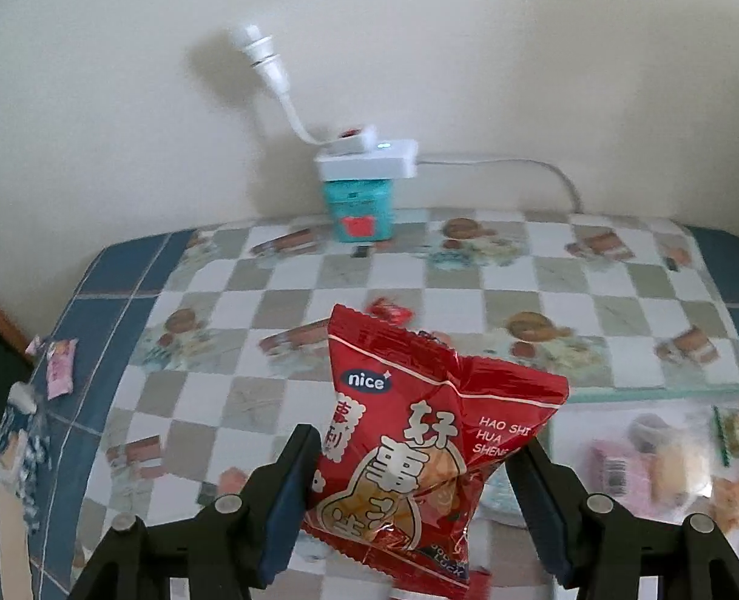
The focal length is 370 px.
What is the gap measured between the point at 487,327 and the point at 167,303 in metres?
0.43

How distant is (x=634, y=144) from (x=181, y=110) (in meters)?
0.63

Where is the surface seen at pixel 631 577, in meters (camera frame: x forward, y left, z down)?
(0.039, -0.044, 0.047)

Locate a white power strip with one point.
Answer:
(371,161)

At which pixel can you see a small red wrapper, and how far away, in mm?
[391,309], 388 mm

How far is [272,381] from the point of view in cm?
37.3

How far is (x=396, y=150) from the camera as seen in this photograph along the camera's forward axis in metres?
0.41

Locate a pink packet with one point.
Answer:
(61, 366)

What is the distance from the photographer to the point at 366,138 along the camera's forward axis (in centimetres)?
39.6

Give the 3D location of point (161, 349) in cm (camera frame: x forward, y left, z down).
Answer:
(42.9, 27.4, 5.7)

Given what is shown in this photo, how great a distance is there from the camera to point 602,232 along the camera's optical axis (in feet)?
1.44

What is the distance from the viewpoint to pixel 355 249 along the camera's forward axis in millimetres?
487

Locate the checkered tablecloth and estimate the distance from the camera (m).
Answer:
[303, 308], 0.432 m

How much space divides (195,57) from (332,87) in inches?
7.72

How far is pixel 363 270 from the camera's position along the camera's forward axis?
1.502 feet

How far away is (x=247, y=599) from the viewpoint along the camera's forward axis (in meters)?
0.05

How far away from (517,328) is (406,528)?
0.32 metres

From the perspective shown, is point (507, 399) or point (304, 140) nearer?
point (507, 399)

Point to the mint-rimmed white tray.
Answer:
(674,407)

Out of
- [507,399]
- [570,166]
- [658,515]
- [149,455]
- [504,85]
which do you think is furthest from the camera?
[570,166]

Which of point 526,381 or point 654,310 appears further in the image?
point 654,310

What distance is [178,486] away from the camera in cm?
30.7
